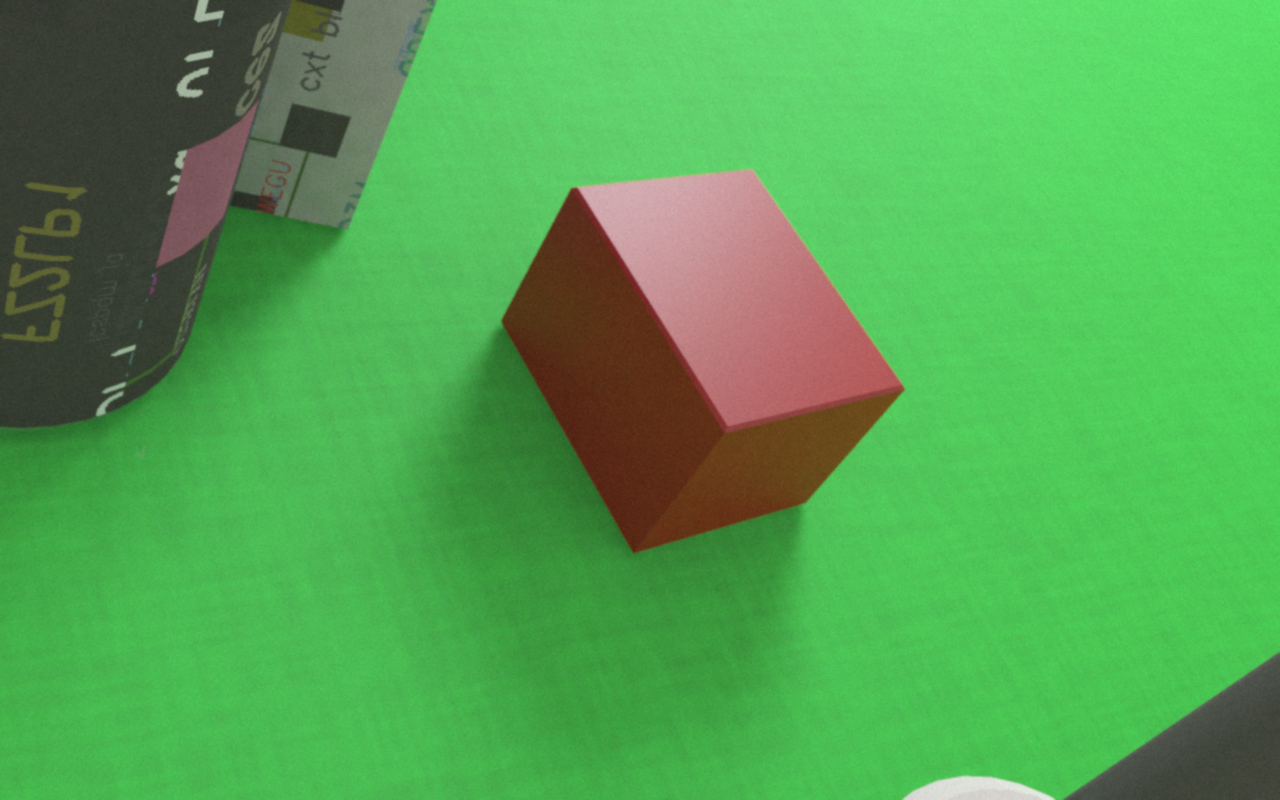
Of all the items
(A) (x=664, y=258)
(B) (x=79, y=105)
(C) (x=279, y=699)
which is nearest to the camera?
(B) (x=79, y=105)

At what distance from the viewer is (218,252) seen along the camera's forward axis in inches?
11.86

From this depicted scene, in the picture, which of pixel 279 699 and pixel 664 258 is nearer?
pixel 279 699

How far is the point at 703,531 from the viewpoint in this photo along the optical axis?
30.7 centimetres

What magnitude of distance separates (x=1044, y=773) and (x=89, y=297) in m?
0.21

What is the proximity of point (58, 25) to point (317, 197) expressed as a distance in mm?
121

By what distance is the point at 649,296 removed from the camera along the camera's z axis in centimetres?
28.1

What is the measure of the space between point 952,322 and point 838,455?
0.316ft

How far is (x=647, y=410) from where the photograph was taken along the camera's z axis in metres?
0.28

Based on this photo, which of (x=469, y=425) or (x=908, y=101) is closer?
(x=469, y=425)

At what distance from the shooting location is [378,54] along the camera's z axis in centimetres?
28.3

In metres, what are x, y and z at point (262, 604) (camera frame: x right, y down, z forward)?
(-0.066, 0.036, 0.257)

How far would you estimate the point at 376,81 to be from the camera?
28.8 cm

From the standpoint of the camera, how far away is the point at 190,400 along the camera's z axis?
27.6cm

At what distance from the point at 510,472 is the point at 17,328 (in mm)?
100

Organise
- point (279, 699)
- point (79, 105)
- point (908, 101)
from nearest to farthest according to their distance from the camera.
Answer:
point (79, 105) → point (279, 699) → point (908, 101)

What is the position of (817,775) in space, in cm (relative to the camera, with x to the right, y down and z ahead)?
(3.4, 7.2, 28.3)

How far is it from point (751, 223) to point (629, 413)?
1.98 inches

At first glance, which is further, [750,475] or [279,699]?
[750,475]

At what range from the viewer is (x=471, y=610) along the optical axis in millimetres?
273

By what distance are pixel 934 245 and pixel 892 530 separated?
108mm

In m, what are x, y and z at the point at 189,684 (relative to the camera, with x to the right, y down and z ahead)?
(-0.074, 0.047, 0.242)

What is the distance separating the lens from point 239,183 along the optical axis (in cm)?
30.5
